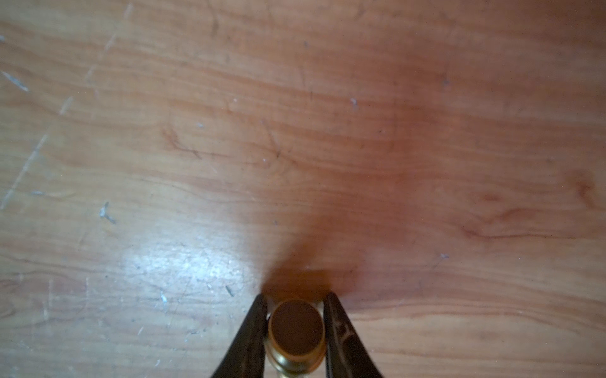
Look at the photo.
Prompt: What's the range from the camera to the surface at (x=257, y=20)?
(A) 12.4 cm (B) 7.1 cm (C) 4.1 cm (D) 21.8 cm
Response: B

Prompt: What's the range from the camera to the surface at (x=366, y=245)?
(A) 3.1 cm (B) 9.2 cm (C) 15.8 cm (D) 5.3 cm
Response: B

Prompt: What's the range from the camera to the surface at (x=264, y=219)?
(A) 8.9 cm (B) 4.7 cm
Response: A

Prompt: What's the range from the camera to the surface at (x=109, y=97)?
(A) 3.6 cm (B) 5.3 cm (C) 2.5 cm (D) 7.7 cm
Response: D

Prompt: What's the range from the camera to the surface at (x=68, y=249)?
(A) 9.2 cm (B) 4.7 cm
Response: A

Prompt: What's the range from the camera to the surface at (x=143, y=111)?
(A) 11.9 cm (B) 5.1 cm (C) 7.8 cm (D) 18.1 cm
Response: C

